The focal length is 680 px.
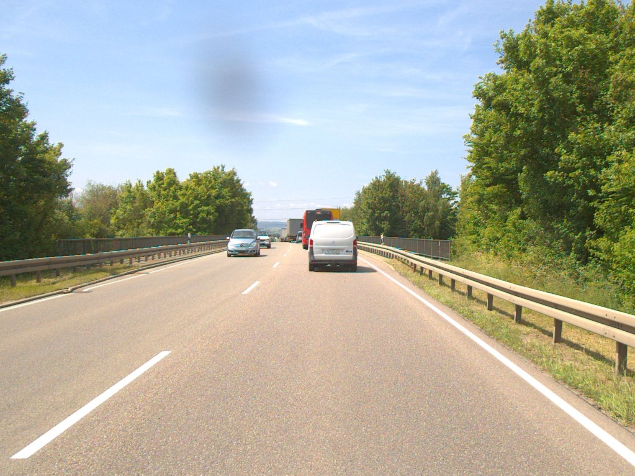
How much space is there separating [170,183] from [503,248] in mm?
56369

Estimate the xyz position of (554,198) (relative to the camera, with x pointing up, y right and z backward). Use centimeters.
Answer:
(103, 643, -1798)

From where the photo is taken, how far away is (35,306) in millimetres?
14287

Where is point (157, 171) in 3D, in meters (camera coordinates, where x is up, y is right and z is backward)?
(7.11, -17.96, -77.05)

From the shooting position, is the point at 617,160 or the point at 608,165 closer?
the point at 617,160

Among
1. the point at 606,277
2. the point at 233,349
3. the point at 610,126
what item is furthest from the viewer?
the point at 610,126

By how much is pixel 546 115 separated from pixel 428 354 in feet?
31.4

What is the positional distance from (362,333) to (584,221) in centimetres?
905

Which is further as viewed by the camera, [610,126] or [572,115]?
[572,115]

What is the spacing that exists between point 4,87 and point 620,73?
19.4m

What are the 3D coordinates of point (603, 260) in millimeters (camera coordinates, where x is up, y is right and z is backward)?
(-478, 6219, -14385)

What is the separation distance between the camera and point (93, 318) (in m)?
12.1

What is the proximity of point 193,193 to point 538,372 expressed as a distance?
6967 cm

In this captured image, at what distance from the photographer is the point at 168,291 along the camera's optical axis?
17.4 metres

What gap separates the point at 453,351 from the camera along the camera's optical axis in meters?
8.59

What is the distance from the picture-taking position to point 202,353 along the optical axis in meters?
8.48

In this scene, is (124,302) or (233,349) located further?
(124,302)

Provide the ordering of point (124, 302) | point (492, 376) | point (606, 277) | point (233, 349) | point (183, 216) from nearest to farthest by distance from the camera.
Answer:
point (492, 376)
point (233, 349)
point (606, 277)
point (124, 302)
point (183, 216)

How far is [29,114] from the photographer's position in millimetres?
22756

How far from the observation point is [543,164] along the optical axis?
60.7ft

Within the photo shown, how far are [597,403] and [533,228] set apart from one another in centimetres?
1525

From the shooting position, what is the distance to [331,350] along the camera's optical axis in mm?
8810

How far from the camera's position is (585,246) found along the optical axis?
17001 millimetres
